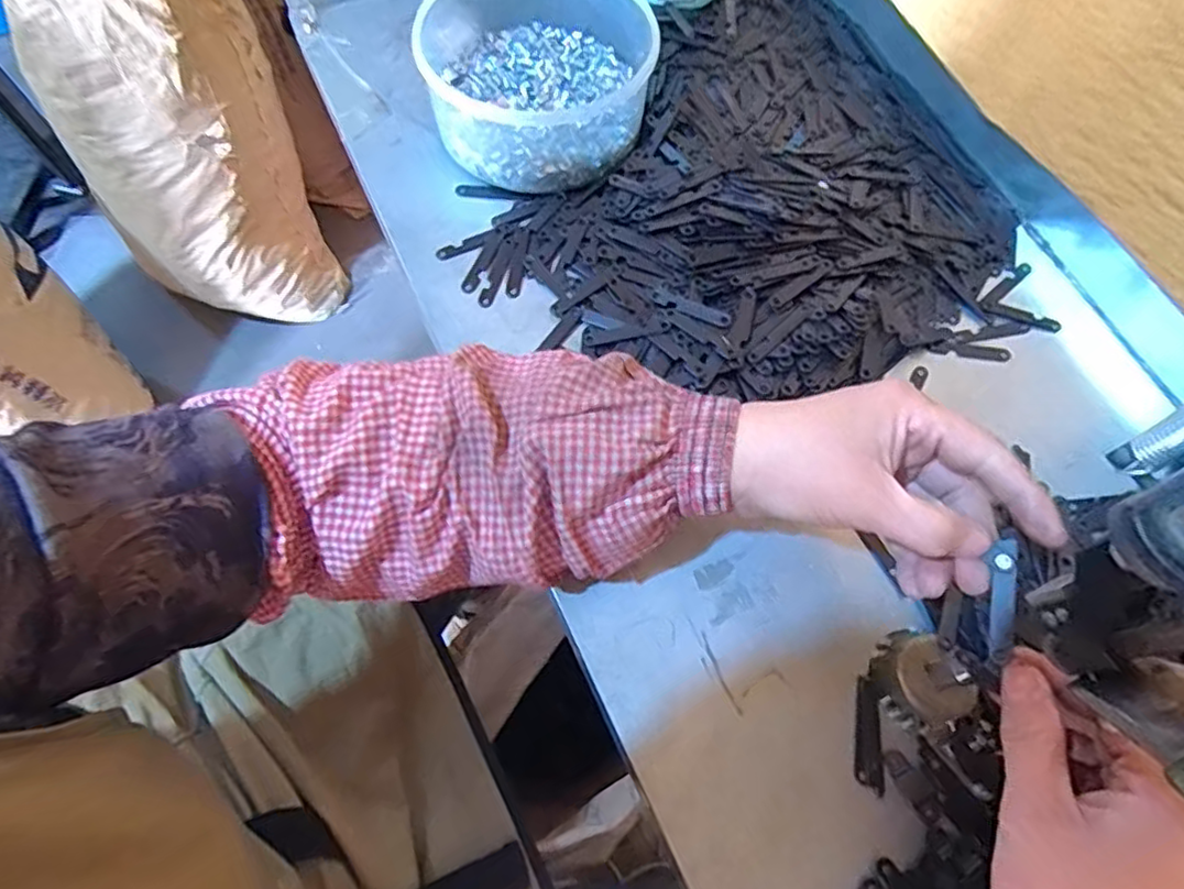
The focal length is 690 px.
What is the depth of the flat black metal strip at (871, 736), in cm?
33.9
